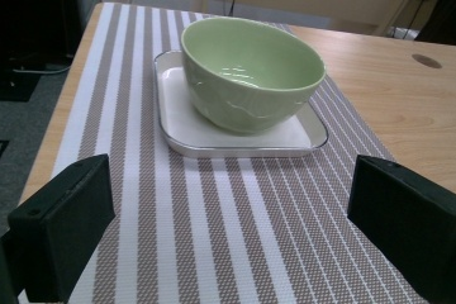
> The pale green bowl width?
11 centimetres
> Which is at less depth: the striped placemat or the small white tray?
the striped placemat
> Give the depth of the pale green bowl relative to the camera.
28 centimetres
